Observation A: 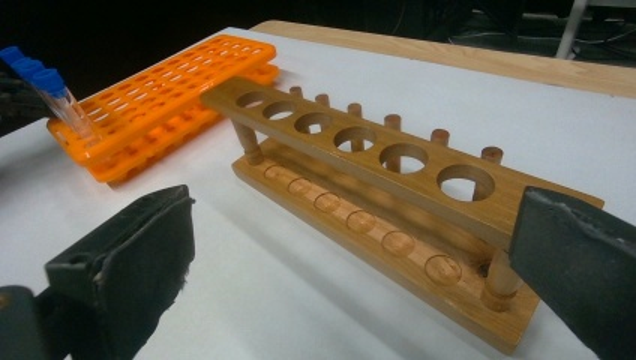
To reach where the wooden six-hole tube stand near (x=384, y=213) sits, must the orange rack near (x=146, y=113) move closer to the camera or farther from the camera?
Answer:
Closer
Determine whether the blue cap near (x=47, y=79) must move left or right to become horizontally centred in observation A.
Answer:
Right
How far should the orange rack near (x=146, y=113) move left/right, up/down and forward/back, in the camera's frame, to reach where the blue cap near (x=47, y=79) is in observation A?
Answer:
39 millimeters to the left, then 11 millimeters up, then 72 millimeters back
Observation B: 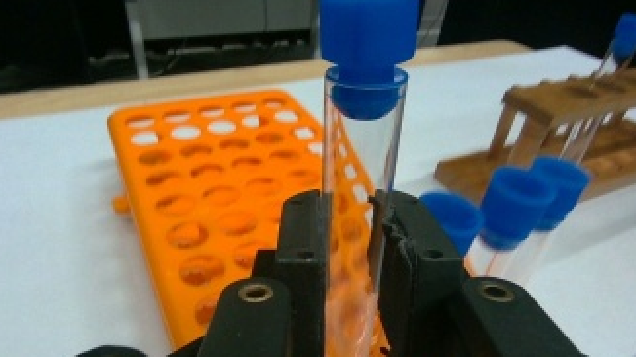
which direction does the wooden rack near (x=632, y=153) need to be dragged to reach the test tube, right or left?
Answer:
Left
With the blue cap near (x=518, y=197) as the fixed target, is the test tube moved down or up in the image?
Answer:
Down
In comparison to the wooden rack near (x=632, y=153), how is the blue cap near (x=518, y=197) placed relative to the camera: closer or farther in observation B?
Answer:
Closer
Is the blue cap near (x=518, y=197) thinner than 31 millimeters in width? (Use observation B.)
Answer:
Yes
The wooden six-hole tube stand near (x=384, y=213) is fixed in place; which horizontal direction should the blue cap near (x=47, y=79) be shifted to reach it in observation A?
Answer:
Right
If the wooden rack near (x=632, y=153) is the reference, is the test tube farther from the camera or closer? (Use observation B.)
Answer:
Closer
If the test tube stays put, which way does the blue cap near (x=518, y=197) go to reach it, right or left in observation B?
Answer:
Left
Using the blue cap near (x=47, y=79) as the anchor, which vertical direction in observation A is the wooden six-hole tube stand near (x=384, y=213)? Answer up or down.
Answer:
Down
